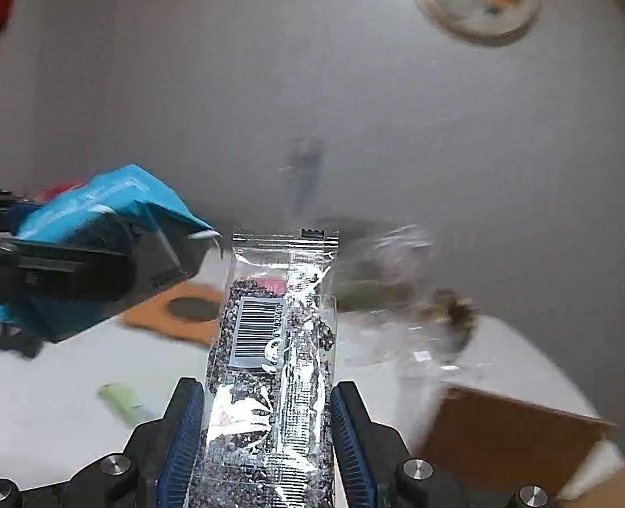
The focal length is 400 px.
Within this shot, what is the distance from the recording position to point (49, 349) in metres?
0.442

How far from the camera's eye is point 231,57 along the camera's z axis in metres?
1.211

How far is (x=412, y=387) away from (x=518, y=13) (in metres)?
1.136

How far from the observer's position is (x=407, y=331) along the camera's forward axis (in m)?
0.603

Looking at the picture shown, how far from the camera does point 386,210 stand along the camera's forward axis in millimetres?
1242

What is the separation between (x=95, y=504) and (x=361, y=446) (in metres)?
0.062

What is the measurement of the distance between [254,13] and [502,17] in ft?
2.582

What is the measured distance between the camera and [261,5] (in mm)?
1138

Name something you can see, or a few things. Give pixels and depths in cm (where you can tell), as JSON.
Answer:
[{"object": "table", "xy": [13, 420], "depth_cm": 30.6}, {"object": "blue packet", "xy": [104, 211], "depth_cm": 12.9}, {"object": "clear-wrapped dark seed bar", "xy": [268, 433]}, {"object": "open cardboard box", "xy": [555, 452], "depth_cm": 19.8}]

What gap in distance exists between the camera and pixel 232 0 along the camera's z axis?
1148mm

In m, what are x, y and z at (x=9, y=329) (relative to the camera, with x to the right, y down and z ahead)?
(-0.425, 0.100, 0.442)

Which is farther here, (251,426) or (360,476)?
(251,426)

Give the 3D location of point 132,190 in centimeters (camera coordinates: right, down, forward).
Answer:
(-6.5, -2.4, 13.7)

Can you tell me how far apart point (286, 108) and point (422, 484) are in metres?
1.268

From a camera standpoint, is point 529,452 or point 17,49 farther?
point 17,49

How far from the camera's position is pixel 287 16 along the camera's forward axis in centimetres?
113.7

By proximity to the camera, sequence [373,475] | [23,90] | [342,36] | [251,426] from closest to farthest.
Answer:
1. [373,475]
2. [251,426]
3. [342,36]
4. [23,90]

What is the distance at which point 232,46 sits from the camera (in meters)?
1.199
